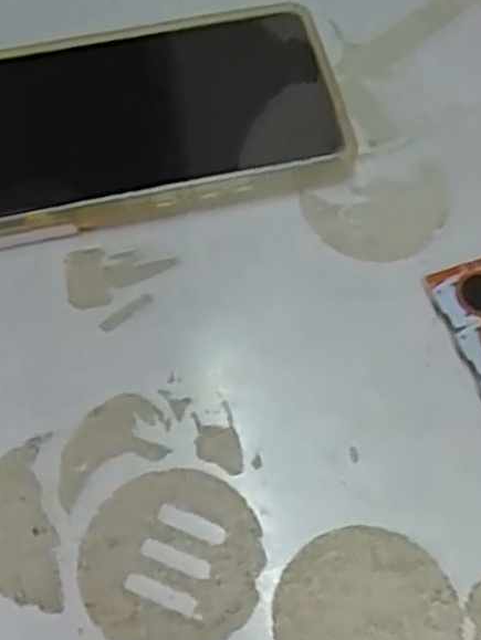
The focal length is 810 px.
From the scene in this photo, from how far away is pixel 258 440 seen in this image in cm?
25.8

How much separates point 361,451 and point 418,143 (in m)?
0.128

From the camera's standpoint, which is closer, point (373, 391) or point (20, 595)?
point (20, 595)

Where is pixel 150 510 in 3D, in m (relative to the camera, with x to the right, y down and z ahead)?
(-0.027, 0.059, 0.249)

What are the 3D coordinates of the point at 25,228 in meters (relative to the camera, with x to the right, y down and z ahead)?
(-0.074, -0.032, 0.284)

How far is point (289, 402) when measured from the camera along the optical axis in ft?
0.865

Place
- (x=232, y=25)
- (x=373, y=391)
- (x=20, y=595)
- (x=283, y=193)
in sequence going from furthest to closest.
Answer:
(x=232, y=25), (x=283, y=193), (x=373, y=391), (x=20, y=595)

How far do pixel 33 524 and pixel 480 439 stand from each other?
0.465 feet

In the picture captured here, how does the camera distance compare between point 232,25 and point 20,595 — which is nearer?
point 20,595

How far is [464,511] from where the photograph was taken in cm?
24.7

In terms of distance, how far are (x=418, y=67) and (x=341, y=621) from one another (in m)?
0.219

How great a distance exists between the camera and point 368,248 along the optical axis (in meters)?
0.291

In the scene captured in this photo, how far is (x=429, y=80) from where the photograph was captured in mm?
327

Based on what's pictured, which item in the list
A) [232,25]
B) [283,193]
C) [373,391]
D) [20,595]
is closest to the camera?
[20,595]

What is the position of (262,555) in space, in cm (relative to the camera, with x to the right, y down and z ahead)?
(0.7, 7.1, 24.2)

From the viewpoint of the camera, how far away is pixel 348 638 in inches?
9.09

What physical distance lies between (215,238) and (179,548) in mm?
109

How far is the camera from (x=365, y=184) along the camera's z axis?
30.1 cm

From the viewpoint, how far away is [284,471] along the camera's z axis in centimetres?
25.5

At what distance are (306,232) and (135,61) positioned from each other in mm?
97

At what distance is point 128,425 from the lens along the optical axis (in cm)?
26.2

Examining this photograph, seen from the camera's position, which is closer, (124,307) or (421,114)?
(124,307)

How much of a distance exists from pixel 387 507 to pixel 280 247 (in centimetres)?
9.8
